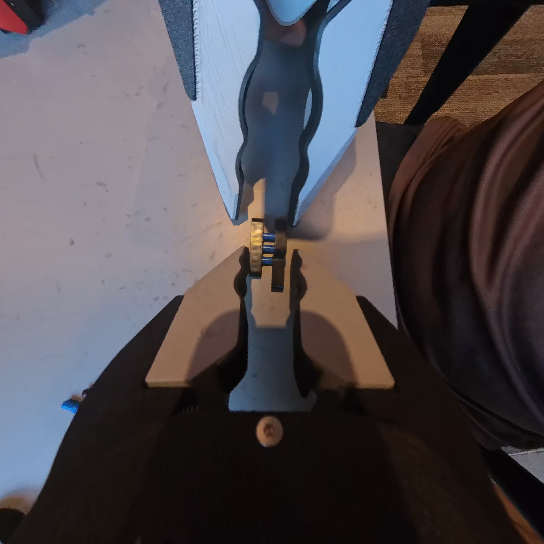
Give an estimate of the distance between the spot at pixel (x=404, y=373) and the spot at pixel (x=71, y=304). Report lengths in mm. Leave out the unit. 186
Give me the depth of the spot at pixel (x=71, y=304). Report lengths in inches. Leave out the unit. 6
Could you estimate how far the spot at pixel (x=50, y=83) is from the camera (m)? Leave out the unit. 0.15
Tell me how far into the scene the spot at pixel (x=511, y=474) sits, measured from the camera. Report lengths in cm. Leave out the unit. 30
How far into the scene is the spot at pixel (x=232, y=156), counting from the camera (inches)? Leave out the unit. 5
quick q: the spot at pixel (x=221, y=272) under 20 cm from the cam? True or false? true
